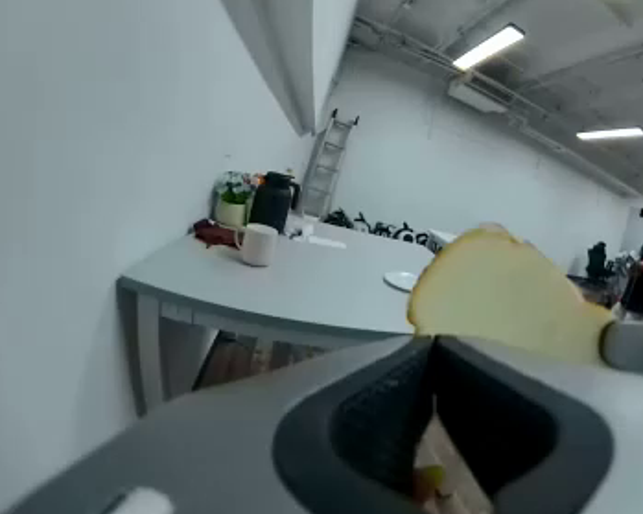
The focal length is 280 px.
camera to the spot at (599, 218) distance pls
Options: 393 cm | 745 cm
393 cm

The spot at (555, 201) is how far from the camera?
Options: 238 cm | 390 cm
390 cm

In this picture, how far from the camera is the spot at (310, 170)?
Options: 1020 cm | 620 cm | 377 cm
377 cm

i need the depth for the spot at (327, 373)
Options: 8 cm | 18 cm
8 cm

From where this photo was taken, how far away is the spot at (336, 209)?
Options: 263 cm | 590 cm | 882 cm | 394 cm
394 cm

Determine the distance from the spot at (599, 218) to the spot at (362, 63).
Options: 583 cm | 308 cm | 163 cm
583 cm

